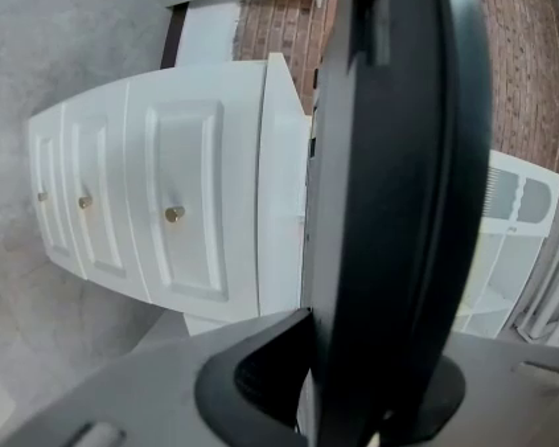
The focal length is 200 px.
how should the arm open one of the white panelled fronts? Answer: Grip its small knob and pull straight out slowly, keeping the dark object clear of the cabinet.
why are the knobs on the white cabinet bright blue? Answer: They aren't blue, they're a brass or gold colour.
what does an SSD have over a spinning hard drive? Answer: Faster access and no moving parts.
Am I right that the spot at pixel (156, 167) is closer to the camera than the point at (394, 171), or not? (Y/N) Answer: N
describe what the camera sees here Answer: A large dark object with a smooth casing fills the middle of the view, close to the camera, with dark gripper parts at the bottom. On the left is a white cabinet with raised panels and small metallic knobs, turned sideways in the image, next to a grey floor. Brick-patterned surfaces show at the top, and a white shelf-like unit is partly visible on the right.
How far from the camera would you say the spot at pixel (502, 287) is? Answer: 62.9 cm
